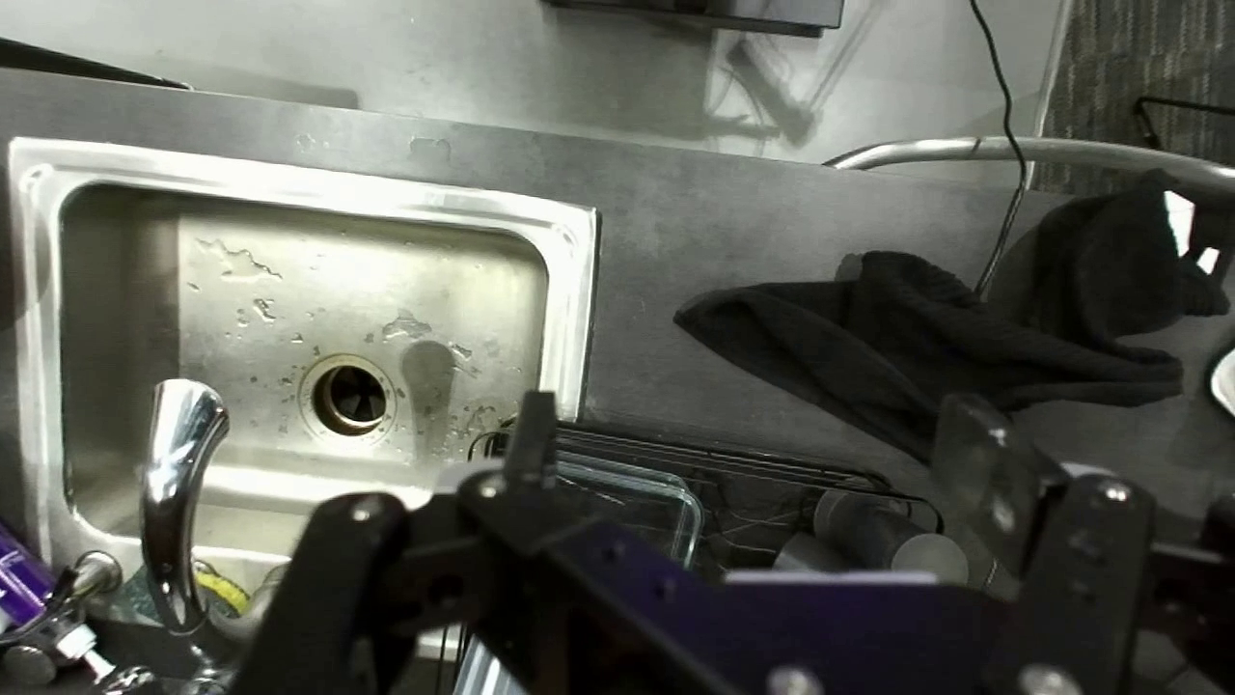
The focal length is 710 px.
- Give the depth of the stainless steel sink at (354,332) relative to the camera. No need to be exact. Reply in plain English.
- The depth is 806 millimeters.
